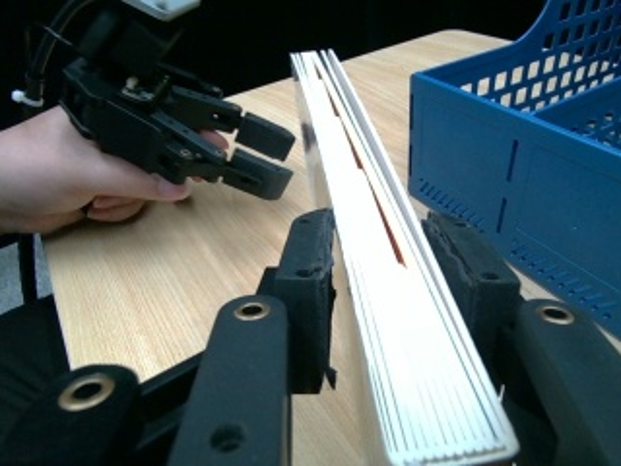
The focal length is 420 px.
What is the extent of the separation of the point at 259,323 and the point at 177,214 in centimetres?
27.3

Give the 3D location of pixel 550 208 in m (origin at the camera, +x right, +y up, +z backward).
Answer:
(0.119, 0.012, -0.200)

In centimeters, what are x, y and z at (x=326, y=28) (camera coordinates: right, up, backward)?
(5.3, 62.2, -127.5)

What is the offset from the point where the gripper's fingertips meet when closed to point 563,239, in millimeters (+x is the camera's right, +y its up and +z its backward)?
(108, 3, -88)

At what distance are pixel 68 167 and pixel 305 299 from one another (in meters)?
0.240

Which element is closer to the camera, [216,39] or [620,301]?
[620,301]

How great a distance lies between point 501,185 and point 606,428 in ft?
0.636

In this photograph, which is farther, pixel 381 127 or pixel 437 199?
pixel 381 127

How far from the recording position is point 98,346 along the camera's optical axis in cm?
23.8

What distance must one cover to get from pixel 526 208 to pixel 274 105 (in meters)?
0.330

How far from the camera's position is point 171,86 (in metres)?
0.285

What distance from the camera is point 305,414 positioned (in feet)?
0.619

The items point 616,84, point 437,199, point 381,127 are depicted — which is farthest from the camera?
point 381,127

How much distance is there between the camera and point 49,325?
12.90 inches

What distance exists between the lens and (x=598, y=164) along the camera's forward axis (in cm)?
16.9

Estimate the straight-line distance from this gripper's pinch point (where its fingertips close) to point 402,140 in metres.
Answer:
0.280

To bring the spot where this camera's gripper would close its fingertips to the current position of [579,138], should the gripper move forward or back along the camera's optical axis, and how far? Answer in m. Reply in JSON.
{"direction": "forward", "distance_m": 0.062}

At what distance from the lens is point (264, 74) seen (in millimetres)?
1227

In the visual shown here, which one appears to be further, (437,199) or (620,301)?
(437,199)

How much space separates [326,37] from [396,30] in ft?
0.951

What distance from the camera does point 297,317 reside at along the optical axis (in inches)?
3.12

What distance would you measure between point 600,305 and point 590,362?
0.170m

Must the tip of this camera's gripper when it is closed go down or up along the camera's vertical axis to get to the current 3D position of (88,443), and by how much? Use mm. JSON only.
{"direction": "down", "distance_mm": 19}

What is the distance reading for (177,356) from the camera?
0.224m

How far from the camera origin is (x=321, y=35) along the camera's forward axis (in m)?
1.276

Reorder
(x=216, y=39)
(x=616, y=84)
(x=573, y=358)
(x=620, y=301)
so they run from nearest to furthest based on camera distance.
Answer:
1. (x=573, y=358)
2. (x=620, y=301)
3. (x=616, y=84)
4. (x=216, y=39)

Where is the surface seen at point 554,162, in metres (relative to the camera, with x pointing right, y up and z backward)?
(0.114, 0.033, -0.188)
